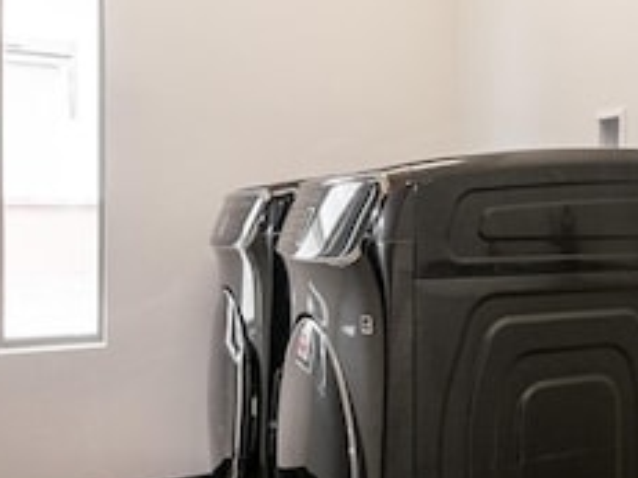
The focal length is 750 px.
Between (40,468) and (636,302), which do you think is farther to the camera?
(40,468)

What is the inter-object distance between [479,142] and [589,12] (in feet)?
2.91

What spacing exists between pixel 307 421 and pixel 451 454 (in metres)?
0.40

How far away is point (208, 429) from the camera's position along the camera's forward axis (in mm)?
3071

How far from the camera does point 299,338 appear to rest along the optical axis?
5.87 feet

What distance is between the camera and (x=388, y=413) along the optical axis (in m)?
1.38

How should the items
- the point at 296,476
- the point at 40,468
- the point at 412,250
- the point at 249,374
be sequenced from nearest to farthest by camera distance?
the point at 412,250 < the point at 296,476 < the point at 249,374 < the point at 40,468

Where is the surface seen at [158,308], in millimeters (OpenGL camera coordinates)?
(-546, -255, -3095)

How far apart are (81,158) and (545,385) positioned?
2143 millimetres

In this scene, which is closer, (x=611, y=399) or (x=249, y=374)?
(x=611, y=399)

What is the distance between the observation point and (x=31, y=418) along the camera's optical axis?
3006 millimetres

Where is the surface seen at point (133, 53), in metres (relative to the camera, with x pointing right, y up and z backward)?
(-0.63, 0.68, -3.04)

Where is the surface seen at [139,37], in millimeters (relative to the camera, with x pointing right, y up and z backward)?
(-609, 746, -3041)

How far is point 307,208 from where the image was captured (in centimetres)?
174

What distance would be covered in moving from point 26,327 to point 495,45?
2.00 meters

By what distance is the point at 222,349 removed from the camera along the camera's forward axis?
2572 millimetres

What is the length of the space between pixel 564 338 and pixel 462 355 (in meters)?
0.23

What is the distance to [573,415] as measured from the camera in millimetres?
1460

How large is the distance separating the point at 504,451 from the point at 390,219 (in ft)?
1.67

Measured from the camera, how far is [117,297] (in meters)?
3.07

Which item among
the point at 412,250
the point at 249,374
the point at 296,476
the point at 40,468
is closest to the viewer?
the point at 412,250

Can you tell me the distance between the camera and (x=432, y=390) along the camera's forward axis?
1.39 metres

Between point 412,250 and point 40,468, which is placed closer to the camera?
point 412,250
